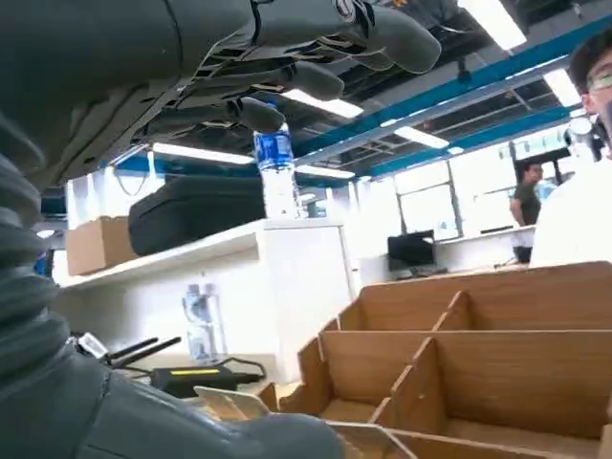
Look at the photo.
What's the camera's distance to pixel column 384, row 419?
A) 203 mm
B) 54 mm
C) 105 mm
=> A
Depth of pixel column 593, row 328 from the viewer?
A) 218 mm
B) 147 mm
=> A
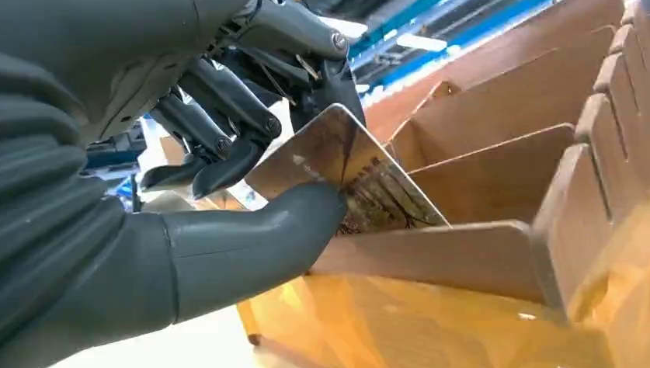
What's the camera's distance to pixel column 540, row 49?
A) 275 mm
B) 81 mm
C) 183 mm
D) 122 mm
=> C
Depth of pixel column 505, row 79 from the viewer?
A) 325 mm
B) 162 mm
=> B
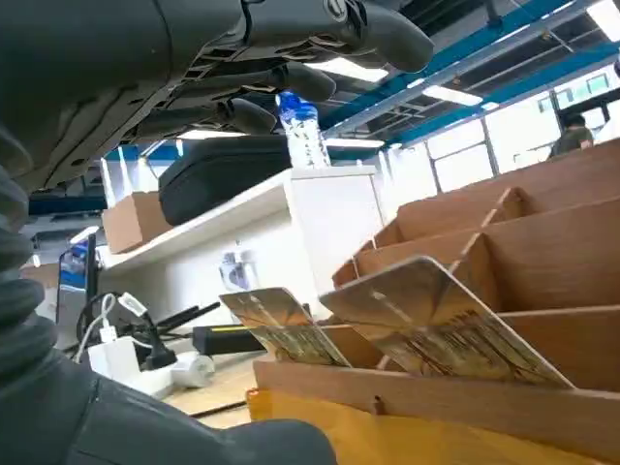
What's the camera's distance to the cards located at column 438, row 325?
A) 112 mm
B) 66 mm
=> A
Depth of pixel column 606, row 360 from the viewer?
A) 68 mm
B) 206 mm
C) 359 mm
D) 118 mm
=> D
